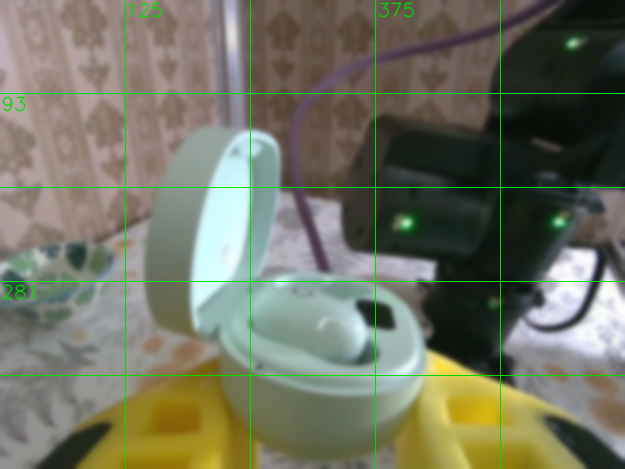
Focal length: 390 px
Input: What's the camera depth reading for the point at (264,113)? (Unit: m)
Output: The camera is 0.804 m from the point at (264,113).
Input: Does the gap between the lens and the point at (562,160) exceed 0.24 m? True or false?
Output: false
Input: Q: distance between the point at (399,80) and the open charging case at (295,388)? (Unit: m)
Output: About 0.689 m apart.
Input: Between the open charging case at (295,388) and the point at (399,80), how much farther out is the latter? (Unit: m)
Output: 0.604 m more distance.
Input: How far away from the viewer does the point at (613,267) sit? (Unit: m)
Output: It's 0.565 m away.
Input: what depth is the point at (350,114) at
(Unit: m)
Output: Approximately 0.731 m.
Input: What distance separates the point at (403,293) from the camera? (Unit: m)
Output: 0.280 m from the camera.
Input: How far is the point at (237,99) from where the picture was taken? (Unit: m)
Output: Its depth is about 0.797 m.
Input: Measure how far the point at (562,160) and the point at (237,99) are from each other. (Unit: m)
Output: Around 0.722 m.
